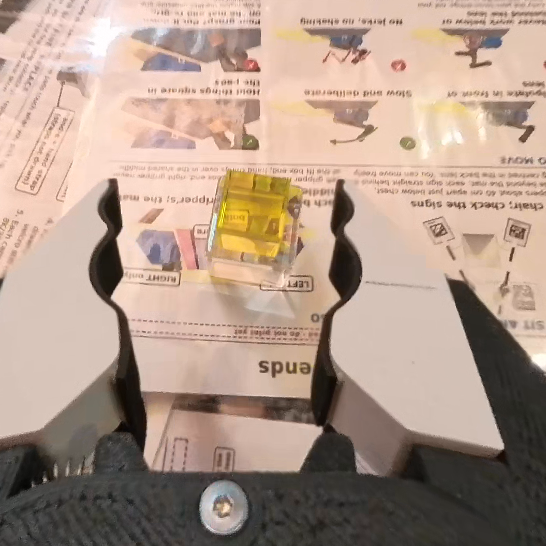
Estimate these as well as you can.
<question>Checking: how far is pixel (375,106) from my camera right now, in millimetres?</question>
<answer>237 millimeters.</answer>
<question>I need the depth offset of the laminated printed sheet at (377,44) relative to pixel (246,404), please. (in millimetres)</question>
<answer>47 millimeters.</answer>
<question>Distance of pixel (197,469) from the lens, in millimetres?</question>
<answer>191 millimeters.</answer>
